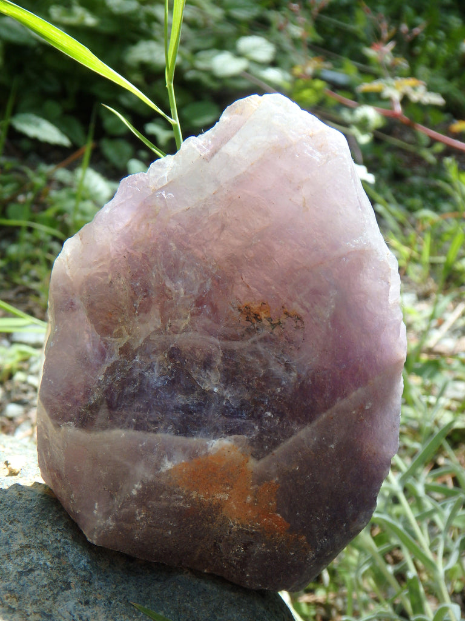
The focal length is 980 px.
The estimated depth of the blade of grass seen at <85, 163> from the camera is 50.7 cm.
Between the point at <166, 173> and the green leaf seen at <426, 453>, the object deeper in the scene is the green leaf seen at <426, 453>.
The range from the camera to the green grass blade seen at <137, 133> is 31.7 cm.
